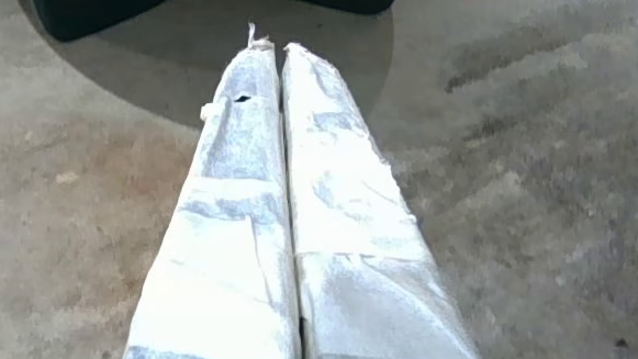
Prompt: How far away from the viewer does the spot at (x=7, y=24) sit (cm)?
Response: 104.7 cm, roughly.

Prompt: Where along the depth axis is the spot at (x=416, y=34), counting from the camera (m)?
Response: 1.157 m or so.

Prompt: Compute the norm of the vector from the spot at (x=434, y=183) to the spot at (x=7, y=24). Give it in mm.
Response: 689 mm or so.

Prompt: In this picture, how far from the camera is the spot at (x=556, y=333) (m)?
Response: Maybe 0.858 m.

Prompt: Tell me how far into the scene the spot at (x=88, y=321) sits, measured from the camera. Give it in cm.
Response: Looks like 77.6 cm.

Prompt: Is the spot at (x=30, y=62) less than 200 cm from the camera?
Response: yes

